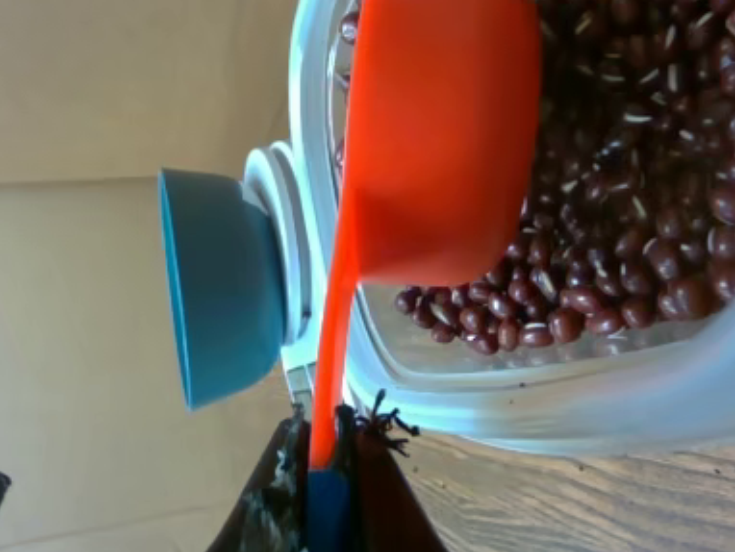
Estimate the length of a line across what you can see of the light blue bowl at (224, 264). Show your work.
Physical span ≈ 13.8 cm
Opposite edges: (213, 176), (238, 389)
Span in pixels = √((238 − 213)² + (389 − 176)²) = 214 px
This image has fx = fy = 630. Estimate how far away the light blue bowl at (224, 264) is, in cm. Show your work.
Distance from the camera = focal length × physical span ÷ span in pixels = 630 × 13.8 ÷ 214 = 40.6 cm
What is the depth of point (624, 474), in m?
0.18
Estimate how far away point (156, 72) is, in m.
0.77
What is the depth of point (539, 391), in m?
0.09
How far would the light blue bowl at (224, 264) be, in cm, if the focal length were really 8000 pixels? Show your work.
Distance from the camera = focal length × physical span ÷ span in pixels = 8000 × 13.8 ÷ 214 = 515.9 cm
